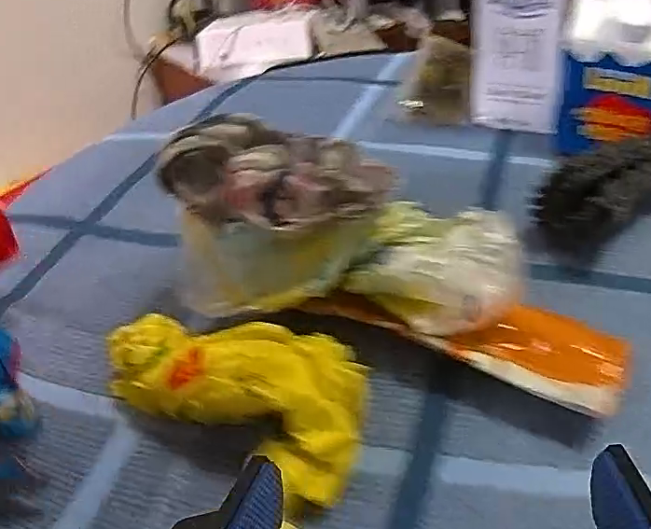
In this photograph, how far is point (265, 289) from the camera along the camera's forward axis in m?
0.205

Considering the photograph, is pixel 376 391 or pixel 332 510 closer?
pixel 332 510

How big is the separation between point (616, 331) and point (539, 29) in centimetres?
20.5

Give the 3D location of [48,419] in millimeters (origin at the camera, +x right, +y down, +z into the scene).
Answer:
(-112, 57, 205)

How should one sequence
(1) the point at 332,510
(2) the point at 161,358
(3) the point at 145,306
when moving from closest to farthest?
1. (1) the point at 332,510
2. (2) the point at 161,358
3. (3) the point at 145,306

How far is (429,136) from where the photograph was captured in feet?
1.187

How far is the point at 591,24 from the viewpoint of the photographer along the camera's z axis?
286mm

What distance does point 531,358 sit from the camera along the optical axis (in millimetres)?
183

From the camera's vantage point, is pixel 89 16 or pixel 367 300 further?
pixel 89 16

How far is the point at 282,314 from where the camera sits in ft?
0.763

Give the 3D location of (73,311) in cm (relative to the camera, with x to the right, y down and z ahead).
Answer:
(-12.1, 1.9, 25.6)

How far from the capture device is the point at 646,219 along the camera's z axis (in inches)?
10.47

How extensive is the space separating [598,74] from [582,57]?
0.014 meters

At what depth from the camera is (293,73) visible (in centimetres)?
46.7

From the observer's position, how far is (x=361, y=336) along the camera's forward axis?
8.76 inches

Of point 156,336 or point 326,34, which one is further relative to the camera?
point 326,34

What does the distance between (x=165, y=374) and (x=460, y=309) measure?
0.328 feet

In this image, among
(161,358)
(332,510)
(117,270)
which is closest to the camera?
(332,510)

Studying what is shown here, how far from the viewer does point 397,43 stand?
1.407m

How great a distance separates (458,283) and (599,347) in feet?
0.181

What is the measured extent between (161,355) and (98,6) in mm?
1448

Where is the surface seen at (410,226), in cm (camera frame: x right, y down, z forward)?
(3.1, -1.4, 21.0)

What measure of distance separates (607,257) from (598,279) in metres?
0.018
